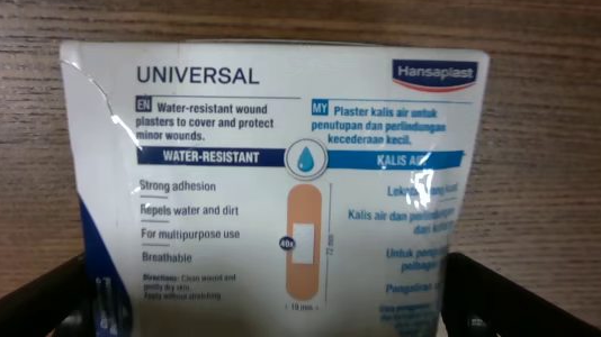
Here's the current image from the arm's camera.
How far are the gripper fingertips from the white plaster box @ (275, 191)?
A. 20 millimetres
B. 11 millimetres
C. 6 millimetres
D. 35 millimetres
D
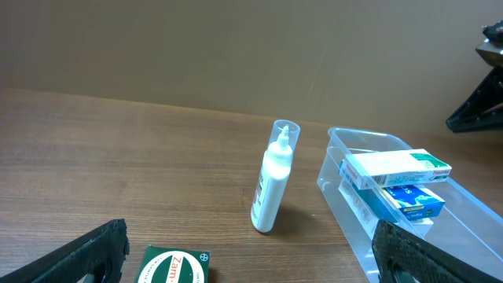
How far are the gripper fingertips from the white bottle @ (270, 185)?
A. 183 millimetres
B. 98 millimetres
A
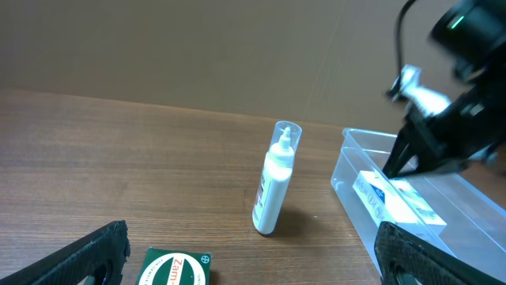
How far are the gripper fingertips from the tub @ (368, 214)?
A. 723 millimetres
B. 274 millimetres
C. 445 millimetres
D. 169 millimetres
B
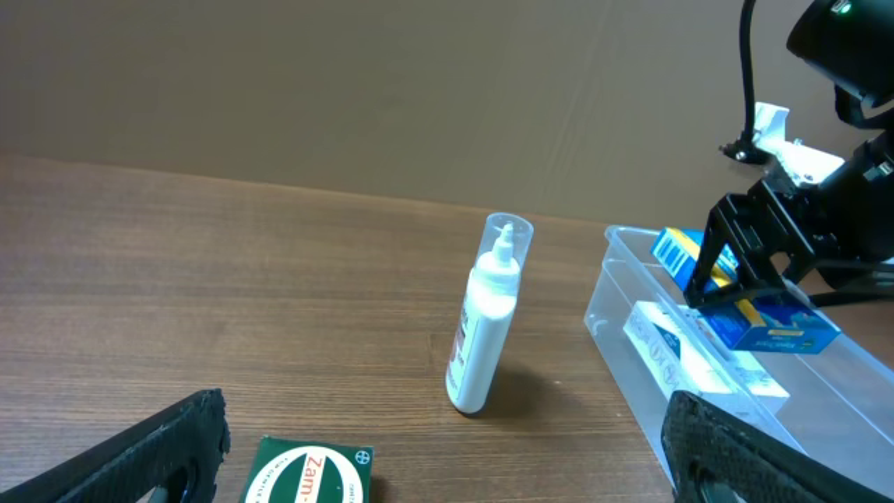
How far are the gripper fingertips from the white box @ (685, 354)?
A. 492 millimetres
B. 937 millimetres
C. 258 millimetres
C
